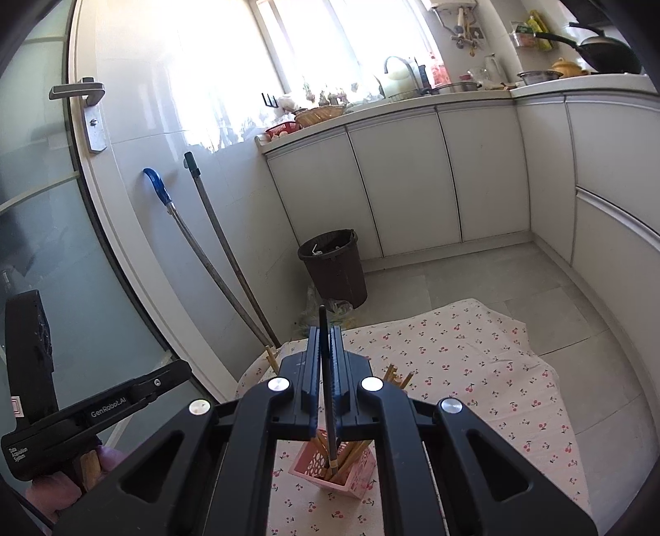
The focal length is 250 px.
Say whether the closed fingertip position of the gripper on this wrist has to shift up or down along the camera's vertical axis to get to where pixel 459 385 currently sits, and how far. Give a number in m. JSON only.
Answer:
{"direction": "down", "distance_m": 0.151}

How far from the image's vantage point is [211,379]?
0.466 meters

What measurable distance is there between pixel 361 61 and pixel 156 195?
5.085ft

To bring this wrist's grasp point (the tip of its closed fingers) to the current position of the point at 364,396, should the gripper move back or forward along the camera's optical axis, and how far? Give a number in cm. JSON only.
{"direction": "back", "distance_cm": 5.7}

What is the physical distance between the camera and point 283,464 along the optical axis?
0.328 metres

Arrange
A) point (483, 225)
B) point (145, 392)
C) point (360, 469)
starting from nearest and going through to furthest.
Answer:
point (145, 392)
point (360, 469)
point (483, 225)

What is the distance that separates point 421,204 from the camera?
3.464 feet

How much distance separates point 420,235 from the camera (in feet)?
3.727

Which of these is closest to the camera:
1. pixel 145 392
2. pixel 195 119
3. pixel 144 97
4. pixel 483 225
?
pixel 145 392

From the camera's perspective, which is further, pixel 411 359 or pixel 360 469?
pixel 411 359

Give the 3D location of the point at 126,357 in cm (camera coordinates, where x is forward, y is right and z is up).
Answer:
(30.9, -33.1, -14.1)

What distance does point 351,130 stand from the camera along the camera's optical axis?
0.957 m

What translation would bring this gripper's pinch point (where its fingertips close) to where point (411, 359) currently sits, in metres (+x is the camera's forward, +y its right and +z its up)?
(0.314, 0.163, -0.128)

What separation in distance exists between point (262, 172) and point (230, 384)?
890mm

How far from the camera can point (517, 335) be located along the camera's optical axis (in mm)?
417

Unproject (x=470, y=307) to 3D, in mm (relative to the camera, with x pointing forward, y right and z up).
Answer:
(495, 320, -78)

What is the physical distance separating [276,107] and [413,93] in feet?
2.698

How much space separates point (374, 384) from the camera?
2.96 inches

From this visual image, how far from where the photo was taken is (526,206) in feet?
3.005

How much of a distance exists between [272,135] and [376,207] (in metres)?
0.625

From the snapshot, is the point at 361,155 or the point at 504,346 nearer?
the point at 504,346

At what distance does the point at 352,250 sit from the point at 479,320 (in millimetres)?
620

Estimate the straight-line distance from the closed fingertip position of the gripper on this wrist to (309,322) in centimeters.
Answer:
94.4

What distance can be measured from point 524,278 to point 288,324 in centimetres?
104.0

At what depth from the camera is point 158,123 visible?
513 millimetres

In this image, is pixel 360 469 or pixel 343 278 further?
pixel 343 278

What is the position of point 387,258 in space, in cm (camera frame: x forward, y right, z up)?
(123.5, 31.0, 7.1)
